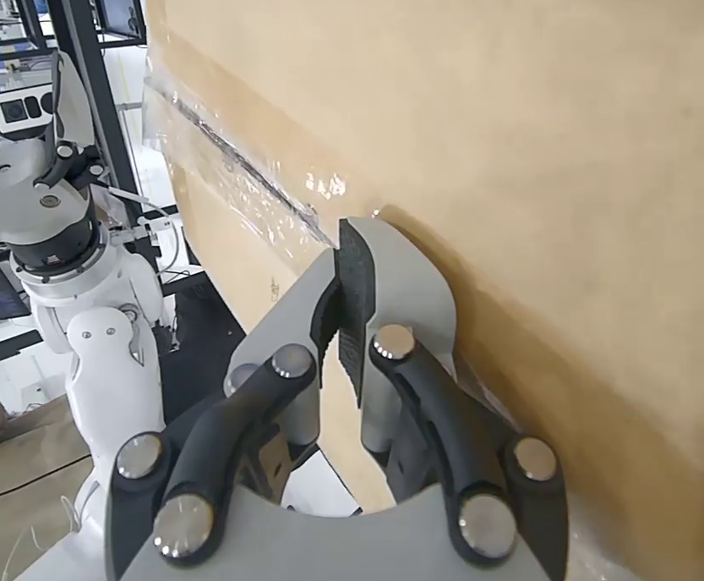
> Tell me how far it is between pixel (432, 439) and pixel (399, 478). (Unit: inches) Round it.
Estimated: 1 in.
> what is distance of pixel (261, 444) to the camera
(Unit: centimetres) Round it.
It's 8 cm away.
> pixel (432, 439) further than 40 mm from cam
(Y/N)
Y.
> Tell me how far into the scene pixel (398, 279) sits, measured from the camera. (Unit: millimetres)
Around 95 mm.
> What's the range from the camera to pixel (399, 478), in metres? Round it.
I'd say 0.09 m.
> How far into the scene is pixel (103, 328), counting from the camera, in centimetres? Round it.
About 36 cm from the camera.
